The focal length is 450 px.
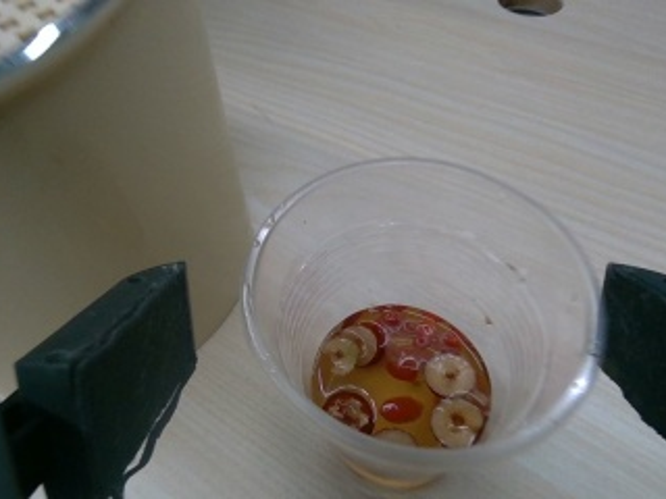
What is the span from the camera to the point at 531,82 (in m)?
0.284

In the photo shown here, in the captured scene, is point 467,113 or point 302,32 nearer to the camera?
point 467,113

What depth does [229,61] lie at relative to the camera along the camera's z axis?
12.43 inches

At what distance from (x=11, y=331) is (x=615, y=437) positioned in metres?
0.193

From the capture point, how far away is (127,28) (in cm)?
10.6

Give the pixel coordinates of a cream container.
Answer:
(67,208)

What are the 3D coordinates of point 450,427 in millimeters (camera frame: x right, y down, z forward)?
(30, 45, 114)

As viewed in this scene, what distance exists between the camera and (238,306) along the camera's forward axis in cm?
19.8

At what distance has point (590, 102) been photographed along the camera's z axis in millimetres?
267

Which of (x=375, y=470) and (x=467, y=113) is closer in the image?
(x=375, y=470)

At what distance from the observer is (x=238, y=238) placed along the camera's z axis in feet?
0.615

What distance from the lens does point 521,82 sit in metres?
0.284

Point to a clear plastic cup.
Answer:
(421, 312)

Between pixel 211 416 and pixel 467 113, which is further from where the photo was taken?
pixel 467 113

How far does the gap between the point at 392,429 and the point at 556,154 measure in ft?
0.630

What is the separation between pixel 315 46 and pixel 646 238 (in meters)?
0.241

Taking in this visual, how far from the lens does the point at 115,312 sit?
0.228ft

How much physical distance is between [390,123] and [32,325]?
20.5cm

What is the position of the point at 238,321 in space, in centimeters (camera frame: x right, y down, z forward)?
(-4.0, 3.0, 19.3)
